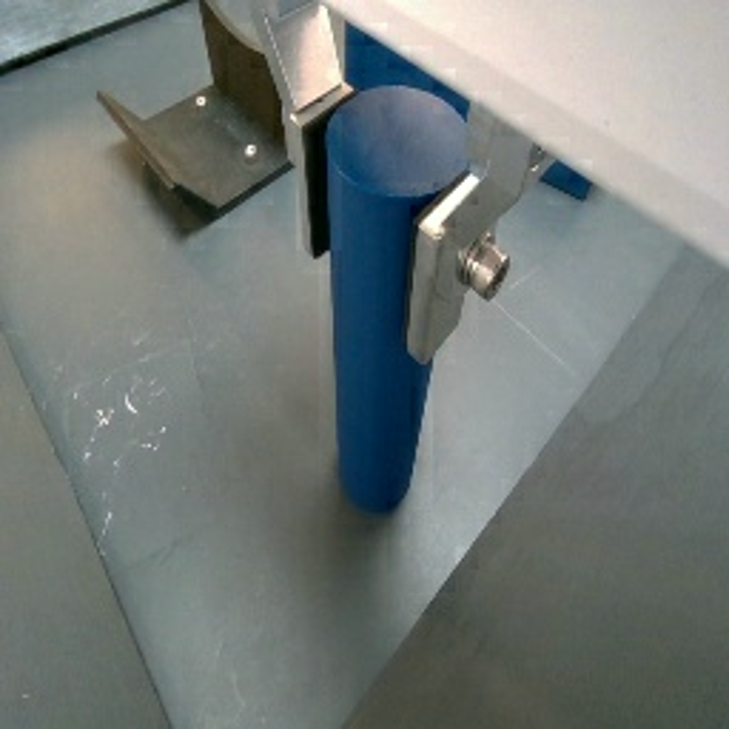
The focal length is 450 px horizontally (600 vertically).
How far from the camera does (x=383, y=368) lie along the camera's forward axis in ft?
0.515

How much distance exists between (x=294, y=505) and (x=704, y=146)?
206 mm

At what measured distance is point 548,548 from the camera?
0.185m

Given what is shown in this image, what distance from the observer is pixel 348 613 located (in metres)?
0.208

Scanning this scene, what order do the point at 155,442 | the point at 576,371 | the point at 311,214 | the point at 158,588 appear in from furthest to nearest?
the point at 576,371 > the point at 155,442 > the point at 158,588 > the point at 311,214

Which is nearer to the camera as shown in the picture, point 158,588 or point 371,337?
point 371,337

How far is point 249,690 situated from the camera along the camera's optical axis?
0.634ft

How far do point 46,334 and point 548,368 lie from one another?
0.317 m

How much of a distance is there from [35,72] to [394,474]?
471mm

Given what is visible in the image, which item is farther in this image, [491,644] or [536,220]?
[536,220]

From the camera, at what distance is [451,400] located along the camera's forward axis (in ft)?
0.860

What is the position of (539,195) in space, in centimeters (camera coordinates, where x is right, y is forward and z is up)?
(14.5, 35.1, 10.1)

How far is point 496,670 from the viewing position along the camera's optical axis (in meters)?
0.157

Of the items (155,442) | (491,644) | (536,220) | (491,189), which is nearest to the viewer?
(491,189)

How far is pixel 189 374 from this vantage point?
269 mm

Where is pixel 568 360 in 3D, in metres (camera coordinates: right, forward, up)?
(0.132, 0.277, 0.002)

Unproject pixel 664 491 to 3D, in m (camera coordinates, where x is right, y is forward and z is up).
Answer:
(0.120, 0.171, -0.037)

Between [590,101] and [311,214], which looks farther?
[311,214]

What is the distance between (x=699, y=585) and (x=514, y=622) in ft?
0.197

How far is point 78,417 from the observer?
0.255 m

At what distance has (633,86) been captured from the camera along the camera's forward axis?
60mm

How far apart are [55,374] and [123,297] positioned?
0.180 feet

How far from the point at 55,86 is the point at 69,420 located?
0.987 feet
